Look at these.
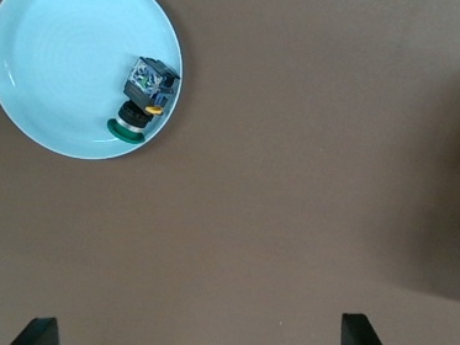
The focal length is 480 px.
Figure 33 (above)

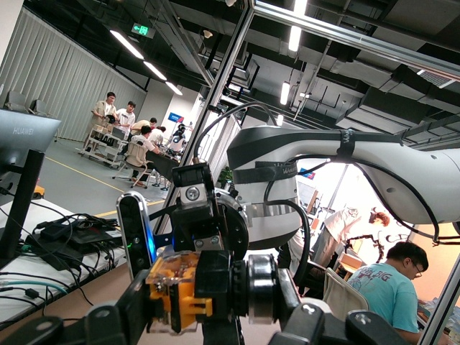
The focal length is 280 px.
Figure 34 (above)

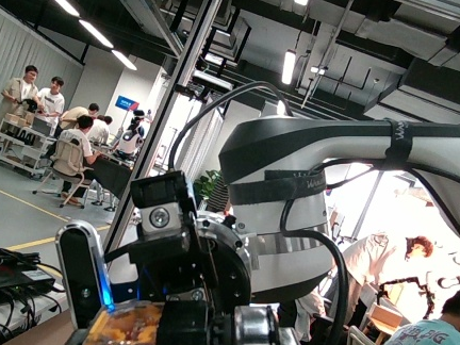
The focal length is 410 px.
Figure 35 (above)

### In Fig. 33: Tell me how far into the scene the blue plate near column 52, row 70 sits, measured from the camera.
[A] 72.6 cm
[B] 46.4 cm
B

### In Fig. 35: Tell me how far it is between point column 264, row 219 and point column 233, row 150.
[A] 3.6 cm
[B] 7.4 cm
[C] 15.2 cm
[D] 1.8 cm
B

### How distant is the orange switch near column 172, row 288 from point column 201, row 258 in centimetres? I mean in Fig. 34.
2.1 cm

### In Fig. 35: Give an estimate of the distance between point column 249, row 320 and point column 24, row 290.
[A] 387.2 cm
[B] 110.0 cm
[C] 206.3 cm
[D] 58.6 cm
B

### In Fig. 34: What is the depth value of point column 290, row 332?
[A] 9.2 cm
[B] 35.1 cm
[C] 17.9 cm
A

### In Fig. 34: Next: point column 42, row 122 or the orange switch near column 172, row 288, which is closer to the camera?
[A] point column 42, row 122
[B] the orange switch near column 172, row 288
B

